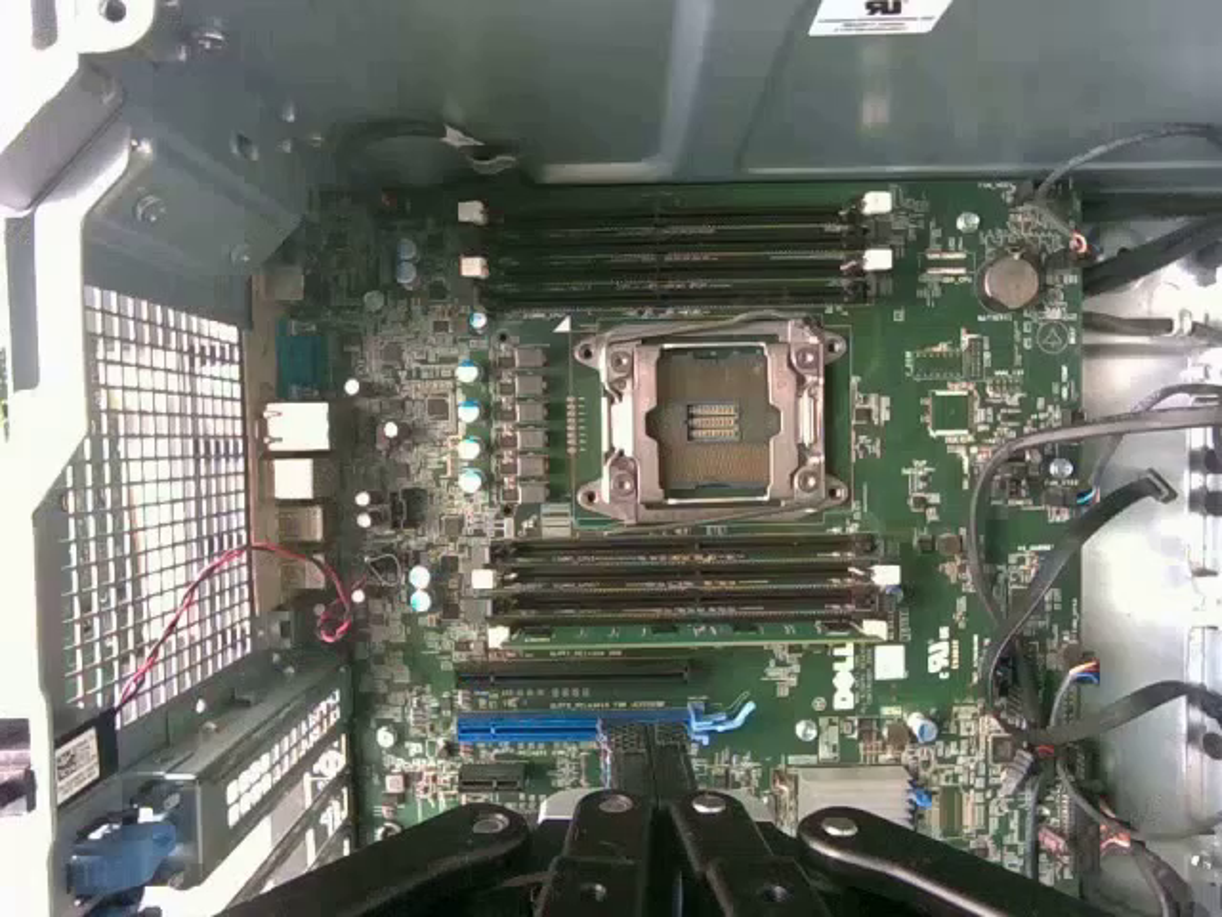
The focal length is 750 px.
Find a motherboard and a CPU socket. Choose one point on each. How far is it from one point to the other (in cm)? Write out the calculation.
Motherboard: pixel (663, 434), depth ≈ 28.9 cm
CPU socket: pixel (711, 402), depth ≈ 28.9 cm
Offset across the image ≈ 2.2 cm
Depth offset = 28.9 − 28.9 = 0.0 cm
Straight-line distance = √(offset across the image² + depth offset²) = √(2.2² + 0.0²) = 2.2 cm
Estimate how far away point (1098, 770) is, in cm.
28.8
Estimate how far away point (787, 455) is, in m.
0.286
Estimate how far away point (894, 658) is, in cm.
28.8
